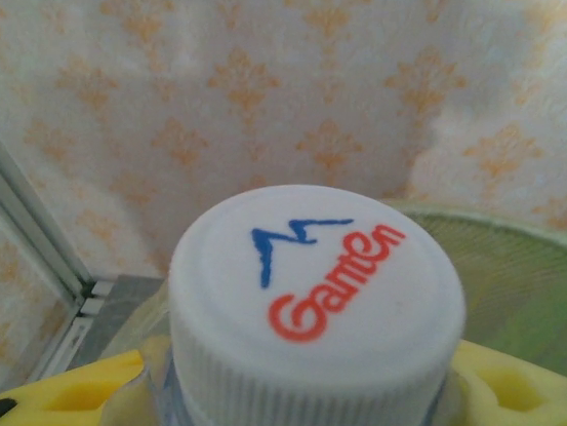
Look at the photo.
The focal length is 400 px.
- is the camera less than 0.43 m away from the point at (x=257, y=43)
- yes
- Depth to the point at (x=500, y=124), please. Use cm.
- Maybe 31.1 cm.
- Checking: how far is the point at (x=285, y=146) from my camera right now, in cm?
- That's 36.1 cm.
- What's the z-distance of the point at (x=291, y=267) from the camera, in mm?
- It's about 67 mm away.
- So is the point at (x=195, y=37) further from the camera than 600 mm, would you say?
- no
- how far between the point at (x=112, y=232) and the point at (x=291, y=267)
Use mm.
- About 480 mm, straight-line.
